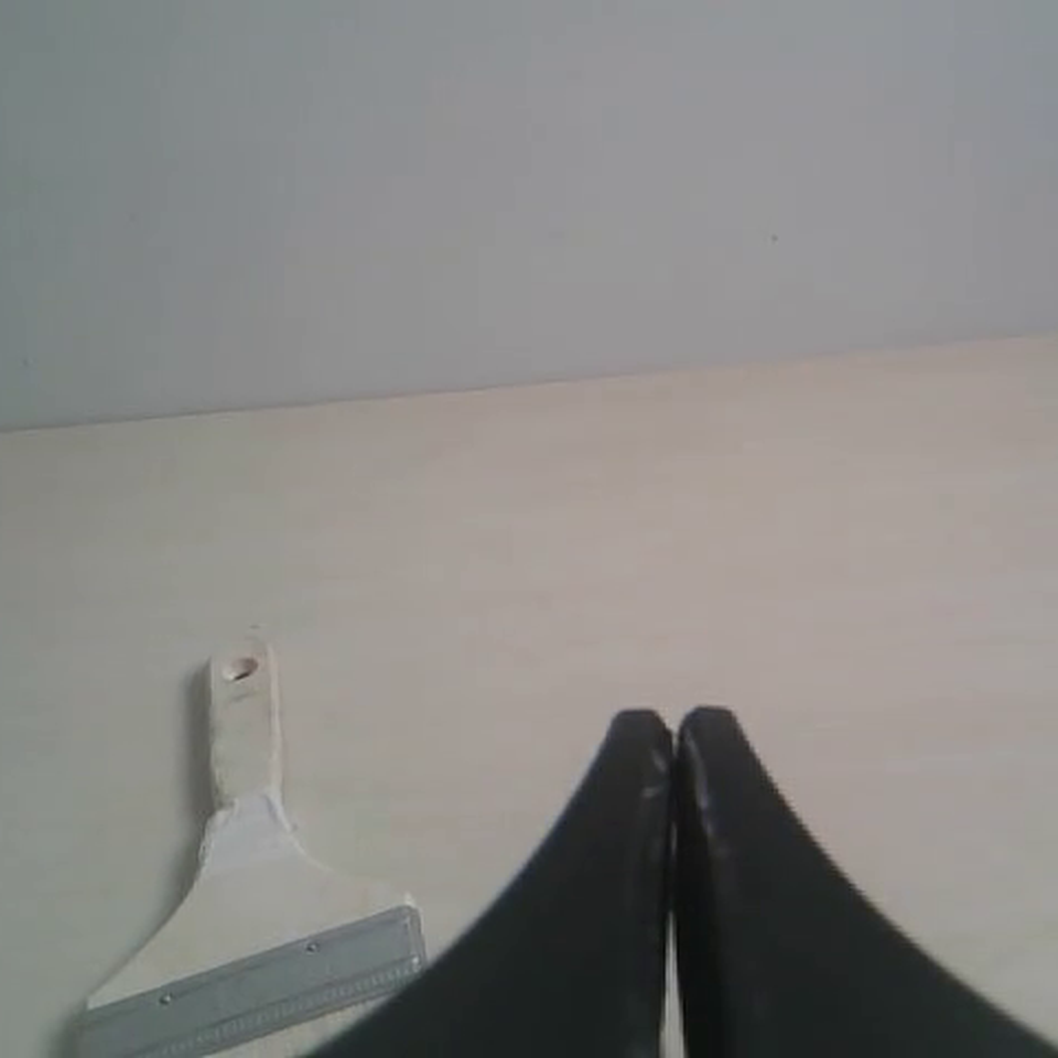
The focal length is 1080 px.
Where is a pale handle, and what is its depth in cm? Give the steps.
Location: (243, 715)
Opposite edges: (210, 724), (278, 721)
Apparent span = √((278 − 210)² + (724 − 721)²) = 68 px
Physical span ≈ 2.6 cm
Distance from the camera = focal length × physical span / apparent span = 1080 × 2.6 / 68 = 41.3 cm
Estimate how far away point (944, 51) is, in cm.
60.5
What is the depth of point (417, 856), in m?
0.36
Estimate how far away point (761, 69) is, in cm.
60.1
